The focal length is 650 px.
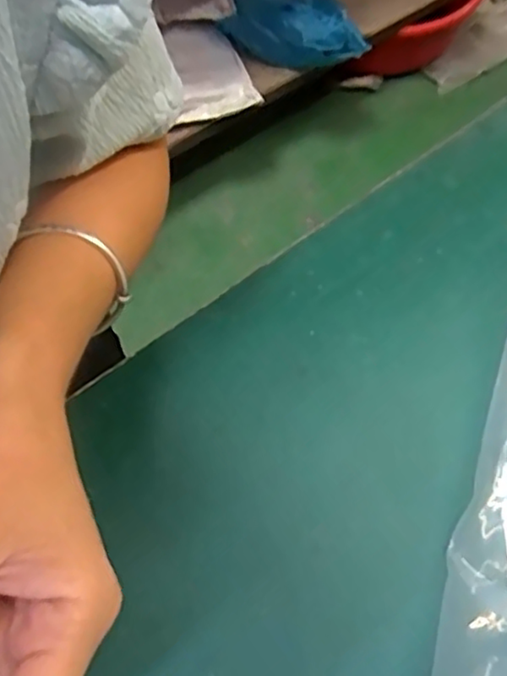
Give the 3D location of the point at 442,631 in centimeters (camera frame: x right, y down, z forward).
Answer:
(8.7, 13.5, 30.2)

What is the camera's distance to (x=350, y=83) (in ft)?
4.810

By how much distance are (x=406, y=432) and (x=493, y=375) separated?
5.9 cm

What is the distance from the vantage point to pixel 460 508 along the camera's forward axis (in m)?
0.325

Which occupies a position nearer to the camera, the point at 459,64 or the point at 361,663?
the point at 361,663

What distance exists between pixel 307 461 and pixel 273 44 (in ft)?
3.375

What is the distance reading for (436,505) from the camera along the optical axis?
328 millimetres

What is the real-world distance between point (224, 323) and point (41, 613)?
21.9 cm

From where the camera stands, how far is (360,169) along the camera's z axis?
136.6 centimetres

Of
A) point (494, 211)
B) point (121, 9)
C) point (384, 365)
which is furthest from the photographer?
point (494, 211)

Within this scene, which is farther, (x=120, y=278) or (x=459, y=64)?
(x=459, y=64)

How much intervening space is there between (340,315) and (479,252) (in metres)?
0.101

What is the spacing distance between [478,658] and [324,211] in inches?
43.48

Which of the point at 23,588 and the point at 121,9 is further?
the point at 121,9

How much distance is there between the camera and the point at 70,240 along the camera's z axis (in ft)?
0.946

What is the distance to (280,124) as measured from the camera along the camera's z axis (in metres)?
1.392

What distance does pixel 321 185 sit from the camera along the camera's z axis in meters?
1.347

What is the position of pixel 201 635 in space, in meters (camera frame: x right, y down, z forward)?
(-0.024, 0.139, 0.304)

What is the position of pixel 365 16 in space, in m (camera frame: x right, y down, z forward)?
(0.218, -0.628, 1.284)

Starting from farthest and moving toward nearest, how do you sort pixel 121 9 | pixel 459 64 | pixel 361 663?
pixel 459 64 > pixel 361 663 > pixel 121 9

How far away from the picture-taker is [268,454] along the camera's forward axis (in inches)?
13.42

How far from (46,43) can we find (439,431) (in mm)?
256

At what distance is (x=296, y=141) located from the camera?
137.6 cm
